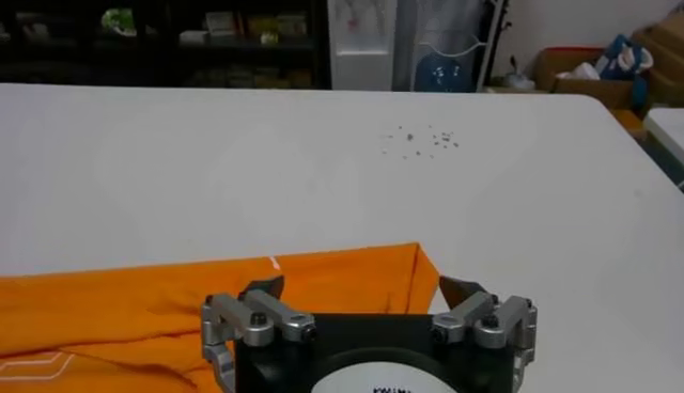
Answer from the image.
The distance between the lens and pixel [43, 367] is three hundred seven millimetres.
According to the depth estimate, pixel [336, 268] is three hundred seventy-five millimetres from the camera.
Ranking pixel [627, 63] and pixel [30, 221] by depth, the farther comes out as pixel [627, 63].
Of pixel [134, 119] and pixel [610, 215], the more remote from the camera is pixel [134, 119].
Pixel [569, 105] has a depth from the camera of six hundred one millimetres.
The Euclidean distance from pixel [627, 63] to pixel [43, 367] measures two thousand two hundred one millimetres.
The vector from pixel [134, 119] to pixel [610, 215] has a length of seven hundred thirty-four millimetres.
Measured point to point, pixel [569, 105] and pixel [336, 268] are five hundred fourteen millimetres apart.
